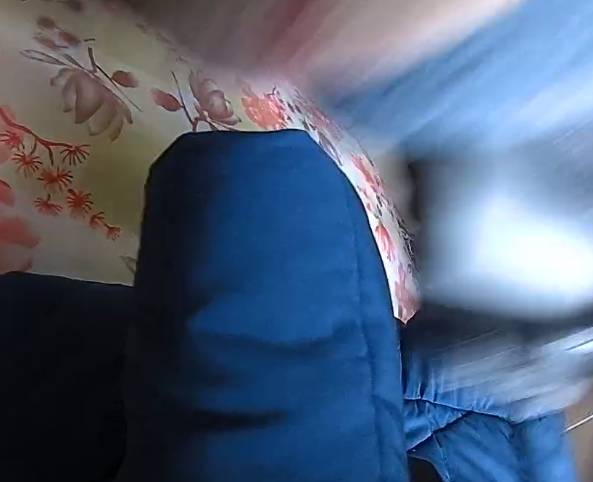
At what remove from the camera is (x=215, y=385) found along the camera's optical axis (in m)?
0.073

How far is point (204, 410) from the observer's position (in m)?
0.071

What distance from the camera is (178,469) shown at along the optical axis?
6.6cm

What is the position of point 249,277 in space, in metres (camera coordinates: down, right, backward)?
(0.007, -0.009, -0.081)

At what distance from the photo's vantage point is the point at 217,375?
73mm

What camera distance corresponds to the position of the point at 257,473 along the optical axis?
0.217 feet

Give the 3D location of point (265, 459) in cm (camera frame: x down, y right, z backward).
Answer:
(3.6, -0.5, -6.7)

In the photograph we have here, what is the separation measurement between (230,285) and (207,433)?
0.026 m

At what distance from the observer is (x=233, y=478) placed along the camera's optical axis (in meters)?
0.065

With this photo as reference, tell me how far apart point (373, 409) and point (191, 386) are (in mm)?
33

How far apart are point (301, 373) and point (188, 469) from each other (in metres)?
0.026

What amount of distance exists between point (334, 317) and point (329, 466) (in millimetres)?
27

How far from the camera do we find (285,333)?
7.9 centimetres

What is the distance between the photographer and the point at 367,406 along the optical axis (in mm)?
76

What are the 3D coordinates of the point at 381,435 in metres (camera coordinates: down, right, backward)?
(0.034, 0.016, -0.074)

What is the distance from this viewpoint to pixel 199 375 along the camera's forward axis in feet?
0.241

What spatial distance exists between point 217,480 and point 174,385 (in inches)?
0.74
